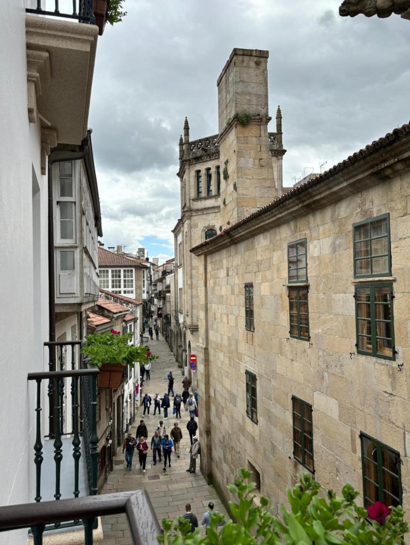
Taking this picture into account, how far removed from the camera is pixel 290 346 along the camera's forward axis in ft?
29.1

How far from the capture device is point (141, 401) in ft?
89.1

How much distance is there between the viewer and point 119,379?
8.38 m

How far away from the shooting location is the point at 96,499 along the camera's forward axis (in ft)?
4.78

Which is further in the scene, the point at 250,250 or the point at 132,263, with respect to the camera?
the point at 132,263

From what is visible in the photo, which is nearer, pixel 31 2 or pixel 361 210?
pixel 31 2

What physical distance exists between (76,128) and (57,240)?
466 cm

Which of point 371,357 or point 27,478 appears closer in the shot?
point 27,478

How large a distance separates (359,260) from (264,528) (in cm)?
559

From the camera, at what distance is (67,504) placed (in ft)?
4.73

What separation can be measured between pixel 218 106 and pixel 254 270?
29.6 ft

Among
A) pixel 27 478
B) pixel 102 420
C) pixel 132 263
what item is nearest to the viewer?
pixel 27 478

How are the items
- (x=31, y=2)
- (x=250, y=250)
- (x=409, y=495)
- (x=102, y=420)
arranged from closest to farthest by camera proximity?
(x=31, y=2) < (x=409, y=495) < (x=250, y=250) < (x=102, y=420)

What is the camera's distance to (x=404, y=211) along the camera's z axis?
5.53 meters

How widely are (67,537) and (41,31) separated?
13.4ft

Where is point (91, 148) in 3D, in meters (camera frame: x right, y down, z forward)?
(-2.90, -3.17, 10.73)

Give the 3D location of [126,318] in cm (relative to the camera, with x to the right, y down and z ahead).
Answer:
(-428, 249, 2295)

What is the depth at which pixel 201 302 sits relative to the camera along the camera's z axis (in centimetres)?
1633

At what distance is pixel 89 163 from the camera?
37.9ft

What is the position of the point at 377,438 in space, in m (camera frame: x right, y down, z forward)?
(2.48, 2.39, 6.05)

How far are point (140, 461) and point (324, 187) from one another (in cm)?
1320

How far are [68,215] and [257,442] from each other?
7.25m

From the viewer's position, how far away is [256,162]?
15.2m
